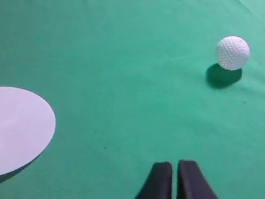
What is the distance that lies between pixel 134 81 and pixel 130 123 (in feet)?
0.22

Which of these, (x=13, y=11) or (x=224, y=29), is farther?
(x=13, y=11)

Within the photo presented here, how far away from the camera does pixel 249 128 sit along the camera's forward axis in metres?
0.35

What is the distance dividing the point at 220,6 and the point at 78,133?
302 mm

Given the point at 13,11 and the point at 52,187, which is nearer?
the point at 52,187

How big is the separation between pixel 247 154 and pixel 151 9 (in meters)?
0.29

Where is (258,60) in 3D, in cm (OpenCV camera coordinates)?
(15.6, -4.9, 42.8)

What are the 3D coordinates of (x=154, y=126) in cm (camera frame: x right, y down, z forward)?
(2.3, 2.8, 36.3)

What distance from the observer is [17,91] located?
408 millimetres

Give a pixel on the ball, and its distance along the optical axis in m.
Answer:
[232,53], 0.390 m

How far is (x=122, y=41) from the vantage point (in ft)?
1.57

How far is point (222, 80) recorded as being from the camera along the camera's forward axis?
0.41m

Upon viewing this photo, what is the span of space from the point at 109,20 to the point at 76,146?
23.0 cm

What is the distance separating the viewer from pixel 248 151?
13.00 inches

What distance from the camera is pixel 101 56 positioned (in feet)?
1.50

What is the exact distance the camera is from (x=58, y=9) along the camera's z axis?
1.808 ft

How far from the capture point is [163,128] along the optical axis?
36.1 centimetres

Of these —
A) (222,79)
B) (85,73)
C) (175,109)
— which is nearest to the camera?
(175,109)
